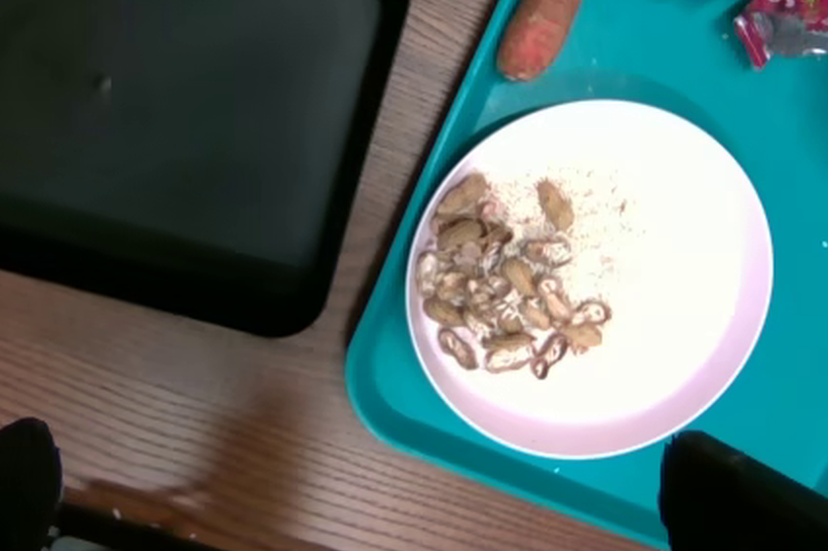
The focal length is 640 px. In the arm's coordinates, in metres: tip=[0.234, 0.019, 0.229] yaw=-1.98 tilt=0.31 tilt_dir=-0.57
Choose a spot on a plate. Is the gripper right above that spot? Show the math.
Plate: pixel (669, 236)
Where the gripper would land: (337, 231)
Offset right in the picture ≈ 0.172 m
Offset up in the picture ≈ -0.003 m
Picture right, in the arm's axes = (cos(yaw), sin(yaw)) = (cos(-1.98), sin(-1.98)) = (-0.398, -0.917)
Picture up, in the arm's axes = (-sin(yaw), cos(yaw)) = (0.917, -0.398)
Move = offset right × picture right + offset up × picture up = 0.172 × (-0.398, -0.917) + (-0.003) × (0.917, -0.398) = (-0.071, -0.157) m
Goal = tip + move = (0.234, 0.019) + (-0.071, -0.157) = (0.163, -0.138) m
Distance to move = √((-0.071)² + (-0.157)²) = 0.172 m
Lined up (within 0.02 m)? 0.172 ≥ 0.02, so no
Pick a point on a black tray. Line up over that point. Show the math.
Black tray: pixel (69, 61)
Where the gripper would land: (337, 231)
Offset right in the picture ≈ -0.130 m
Offset up in the picture ≈ 0.081 m
Picture right, in the arm's axes = (cos(yaw), sin(yaw)) = (cos(-1.98), sin(-1.98)) = (-0.398, -0.917)
Picture up, in the arm's axes = (-sin(yaw), cos(yaw)) = (0.917, -0.398)
Move = offset right × picture right + offset up × picture up = -0.130 × (-0.398, -0.917) + 0.081 × (0.917, -0.398) = (0.126, 0.087) m
Goal = tip + move = (0.234, 0.019) + (0.126, 0.087) = (0.360, 0.106) m
Distance to move = √(0.126² + 0.087²) = 0.153 m
Already lined up (within 0.02 m)? 0.153 ≥ 0.02, so no
